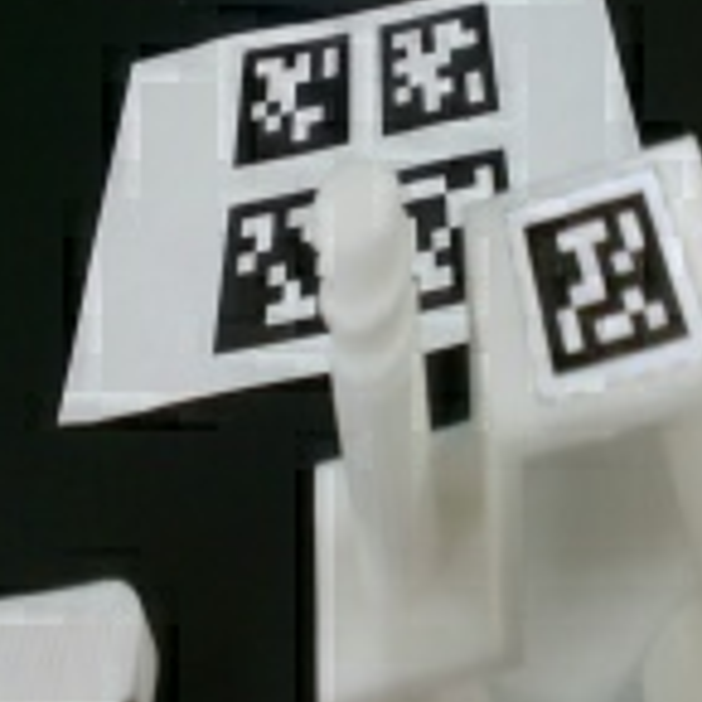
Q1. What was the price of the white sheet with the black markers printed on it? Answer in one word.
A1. Unknown

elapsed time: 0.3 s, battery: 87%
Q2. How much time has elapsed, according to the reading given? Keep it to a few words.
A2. 0.3 seconds

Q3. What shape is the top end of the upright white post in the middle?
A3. Rounded, like a dome

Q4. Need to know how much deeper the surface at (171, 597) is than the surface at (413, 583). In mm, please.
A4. 104 millimetres

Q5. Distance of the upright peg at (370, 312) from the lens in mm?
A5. 105 millimetres

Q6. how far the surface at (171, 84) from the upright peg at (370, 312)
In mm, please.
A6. 270 millimetres

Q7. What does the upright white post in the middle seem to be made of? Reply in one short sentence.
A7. It seems to be made of smooth white plastic.

